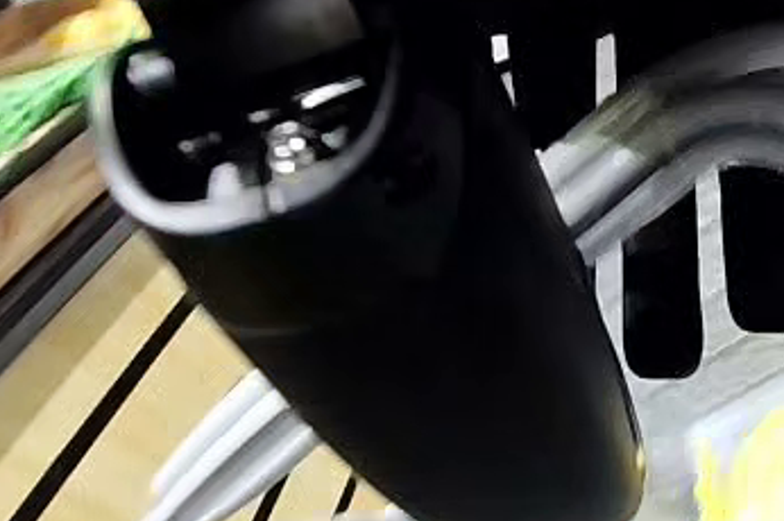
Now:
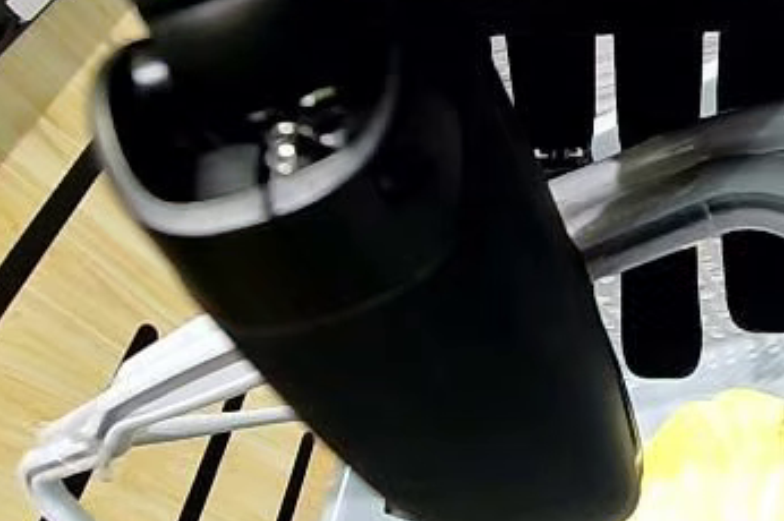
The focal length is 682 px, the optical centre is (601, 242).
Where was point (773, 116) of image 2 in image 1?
moved
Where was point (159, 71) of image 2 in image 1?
on the gripper
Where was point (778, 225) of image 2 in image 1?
moved
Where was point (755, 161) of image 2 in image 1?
moved
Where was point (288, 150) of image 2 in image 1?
on the gripper
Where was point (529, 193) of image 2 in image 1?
on the gripper
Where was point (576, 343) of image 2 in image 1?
on the gripper
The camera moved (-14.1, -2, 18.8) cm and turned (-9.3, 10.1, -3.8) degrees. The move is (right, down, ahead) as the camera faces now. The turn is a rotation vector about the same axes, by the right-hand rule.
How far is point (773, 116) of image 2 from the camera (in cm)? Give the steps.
Match in image 1: it moved, so can't triangulate
Depth by eye ≈ 9.7 cm
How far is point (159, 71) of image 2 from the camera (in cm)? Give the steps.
Match in image 1: it moves with the camera, so can't triangulate
Depth by eye ≈ 5.7 cm
